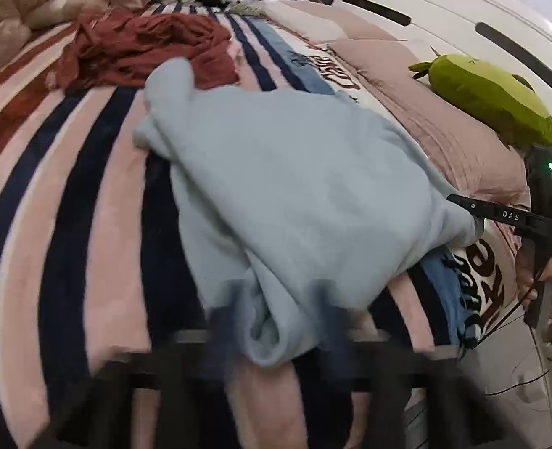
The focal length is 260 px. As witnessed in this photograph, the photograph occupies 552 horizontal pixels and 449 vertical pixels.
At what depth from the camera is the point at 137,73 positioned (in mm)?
257

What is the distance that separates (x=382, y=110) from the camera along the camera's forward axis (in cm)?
45.3

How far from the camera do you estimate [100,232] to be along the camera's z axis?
13.8 centimetres

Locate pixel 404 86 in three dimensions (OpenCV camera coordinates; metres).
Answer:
(0.280, -0.302, 0.454)

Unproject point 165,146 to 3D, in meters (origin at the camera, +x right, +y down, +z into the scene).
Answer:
(-0.086, -0.061, 0.182)

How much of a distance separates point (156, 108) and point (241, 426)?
233 millimetres

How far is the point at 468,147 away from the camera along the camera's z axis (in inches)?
13.06

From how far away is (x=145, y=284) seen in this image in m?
0.131

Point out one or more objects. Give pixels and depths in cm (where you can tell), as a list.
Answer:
- pale blue garment (301,188): 15.5 cm
- white headboard (468,32)
- striped blanket (69,197): 14.3 cm
- green plush toy (489,99)

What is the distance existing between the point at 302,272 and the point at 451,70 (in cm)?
60.3

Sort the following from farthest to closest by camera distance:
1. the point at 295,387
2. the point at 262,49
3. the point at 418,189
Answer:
1. the point at 262,49
2. the point at 418,189
3. the point at 295,387

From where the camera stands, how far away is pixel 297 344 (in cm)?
11.2

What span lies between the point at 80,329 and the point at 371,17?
1388mm

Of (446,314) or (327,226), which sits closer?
(327,226)

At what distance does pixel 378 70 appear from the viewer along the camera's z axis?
20.03 inches

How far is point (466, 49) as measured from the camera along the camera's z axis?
543mm

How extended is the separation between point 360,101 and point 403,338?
447 mm
